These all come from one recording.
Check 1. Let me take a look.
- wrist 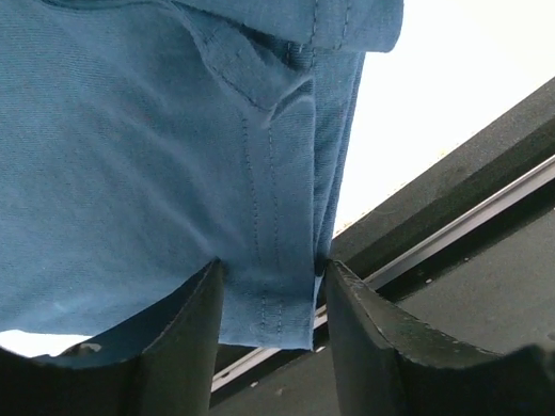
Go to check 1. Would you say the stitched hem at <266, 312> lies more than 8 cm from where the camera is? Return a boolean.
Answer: True
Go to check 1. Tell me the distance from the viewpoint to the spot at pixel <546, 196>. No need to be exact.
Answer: Approx. 13 cm.
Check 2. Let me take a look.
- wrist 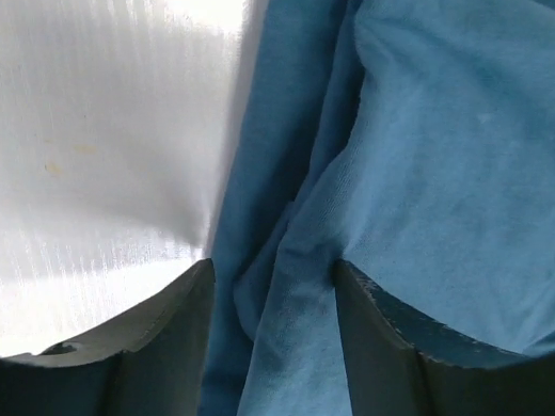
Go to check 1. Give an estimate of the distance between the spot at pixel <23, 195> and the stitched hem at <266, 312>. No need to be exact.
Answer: Approx. 9 cm.
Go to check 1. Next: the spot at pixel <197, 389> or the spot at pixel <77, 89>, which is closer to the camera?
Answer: The spot at pixel <197, 389>.
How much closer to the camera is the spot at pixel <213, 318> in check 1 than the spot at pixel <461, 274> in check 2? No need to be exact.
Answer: 7 cm.
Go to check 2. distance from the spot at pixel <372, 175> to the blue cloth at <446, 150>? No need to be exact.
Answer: Approx. 3 cm.
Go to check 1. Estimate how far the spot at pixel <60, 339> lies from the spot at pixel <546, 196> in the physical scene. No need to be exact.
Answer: Approx. 19 cm.
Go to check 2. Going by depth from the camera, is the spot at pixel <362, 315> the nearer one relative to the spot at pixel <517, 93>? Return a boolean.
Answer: True
